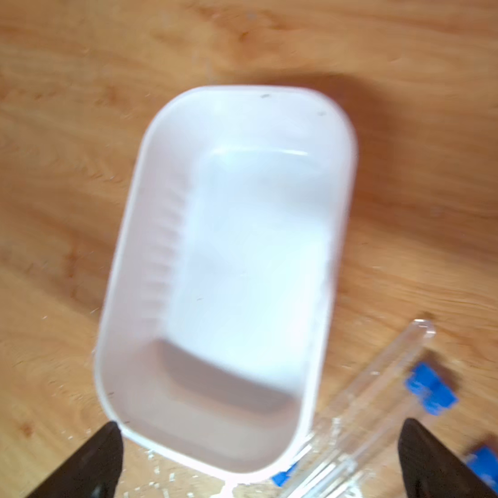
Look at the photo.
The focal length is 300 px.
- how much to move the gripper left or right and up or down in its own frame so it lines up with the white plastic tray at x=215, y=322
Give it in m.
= left by 0.044; down by 0.080
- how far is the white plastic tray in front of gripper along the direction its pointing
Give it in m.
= 0.162
